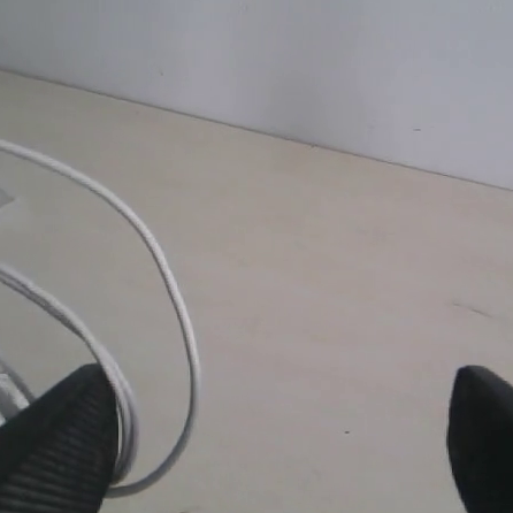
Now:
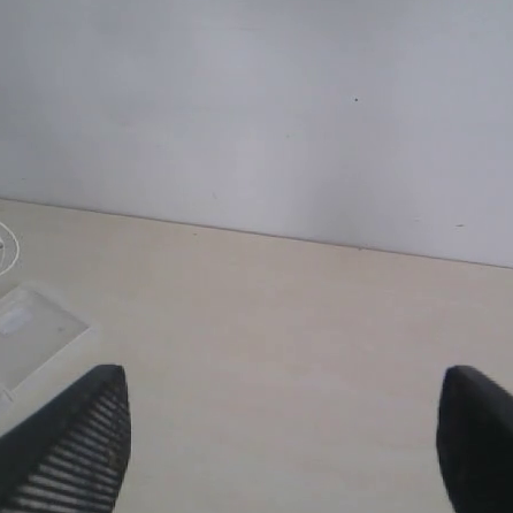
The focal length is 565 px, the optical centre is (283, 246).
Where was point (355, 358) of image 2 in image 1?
[297, 255]
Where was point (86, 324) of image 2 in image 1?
[10, 197]
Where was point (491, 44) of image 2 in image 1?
out of view
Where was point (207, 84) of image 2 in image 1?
out of view
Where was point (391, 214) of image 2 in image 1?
[348, 111]
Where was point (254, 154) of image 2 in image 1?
[208, 27]
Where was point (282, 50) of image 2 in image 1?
out of view
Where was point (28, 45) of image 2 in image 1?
out of view
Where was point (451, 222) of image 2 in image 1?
[408, 125]
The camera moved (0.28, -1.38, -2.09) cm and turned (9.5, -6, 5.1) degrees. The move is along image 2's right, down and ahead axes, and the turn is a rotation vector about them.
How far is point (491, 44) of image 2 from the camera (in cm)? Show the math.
Same point in image 1: out of view, so can't triangulate
Depth by eye ≈ 41.1 cm
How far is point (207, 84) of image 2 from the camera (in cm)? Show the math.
Same point in image 1: out of view, so can't triangulate
Depth by eye ≈ 51.1 cm
